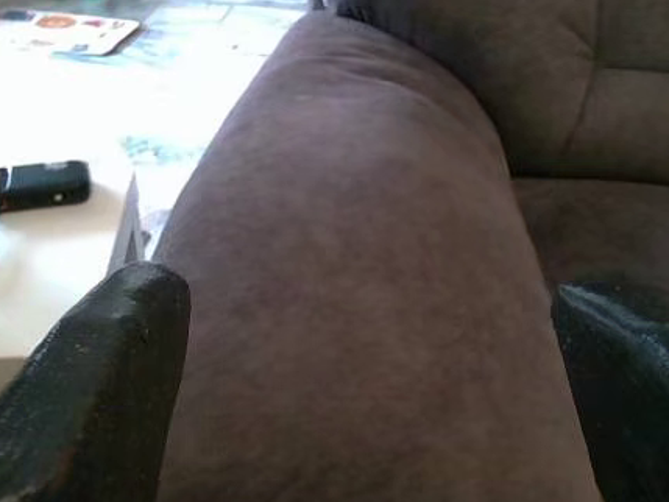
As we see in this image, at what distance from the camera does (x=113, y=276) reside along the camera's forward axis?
0.306 feet

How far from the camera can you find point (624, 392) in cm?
7.7

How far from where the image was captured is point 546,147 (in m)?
0.718

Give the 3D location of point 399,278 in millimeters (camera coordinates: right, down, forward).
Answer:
(35, 15, 339)

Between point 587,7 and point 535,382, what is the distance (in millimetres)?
501

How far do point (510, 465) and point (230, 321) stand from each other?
5.69 inches

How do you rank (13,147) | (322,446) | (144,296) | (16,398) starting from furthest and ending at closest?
(13,147) > (322,446) > (144,296) > (16,398)

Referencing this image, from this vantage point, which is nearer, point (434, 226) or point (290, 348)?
point (290, 348)

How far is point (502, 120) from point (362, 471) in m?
0.535

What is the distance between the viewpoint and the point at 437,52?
693mm

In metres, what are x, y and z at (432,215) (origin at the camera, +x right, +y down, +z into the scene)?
(0.062, -0.022, 0.399)

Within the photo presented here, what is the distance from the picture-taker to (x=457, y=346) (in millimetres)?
316

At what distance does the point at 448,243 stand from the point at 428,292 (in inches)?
2.17

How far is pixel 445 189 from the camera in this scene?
0.437 meters

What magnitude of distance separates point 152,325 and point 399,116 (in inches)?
18.09

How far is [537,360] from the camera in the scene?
34.9 centimetres

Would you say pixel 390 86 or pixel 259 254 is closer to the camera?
pixel 259 254

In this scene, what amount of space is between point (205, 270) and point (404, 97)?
0.307m

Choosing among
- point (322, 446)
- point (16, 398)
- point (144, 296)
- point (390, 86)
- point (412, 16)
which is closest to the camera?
point (16, 398)

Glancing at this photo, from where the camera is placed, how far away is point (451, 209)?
0.417m

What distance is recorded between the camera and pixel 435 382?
294 mm

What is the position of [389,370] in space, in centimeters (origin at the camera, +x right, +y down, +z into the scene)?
(2.5, 5.5, 29.0)

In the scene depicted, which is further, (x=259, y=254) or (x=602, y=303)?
(x=259, y=254)
